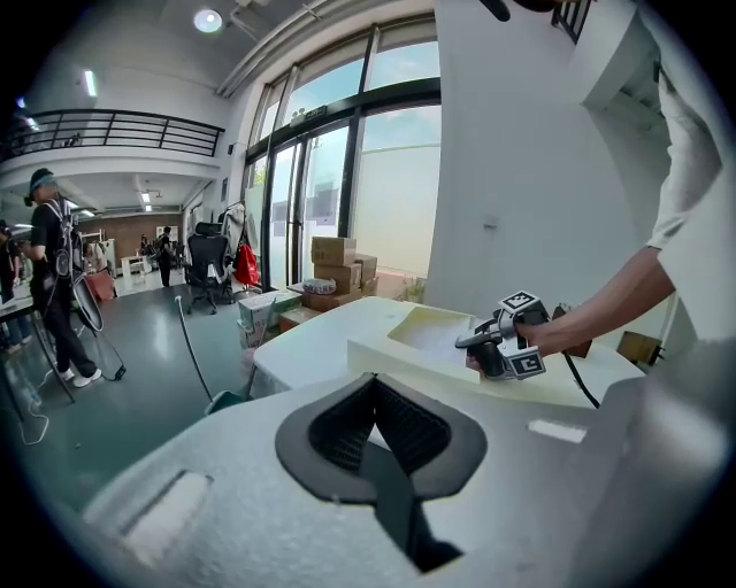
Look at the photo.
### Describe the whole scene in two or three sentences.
A wide, round fisheye view shows a large indoor workspace with a green floor, white walls, a railed upper level and tall glass doors. A black gripper with two ridged pads is in the foreground in front of a light-coloured table, where someone's hand on the right holds a device with black-and-white square markers. Other people stand in the room on the left, and cardboard boxes are stacked near the doors.

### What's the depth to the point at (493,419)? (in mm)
about 197mm

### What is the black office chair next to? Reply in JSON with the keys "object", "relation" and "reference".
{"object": "black office chair", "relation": "next to", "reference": "red bag"}

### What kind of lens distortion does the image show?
Strong fisheye curvature with dark corners

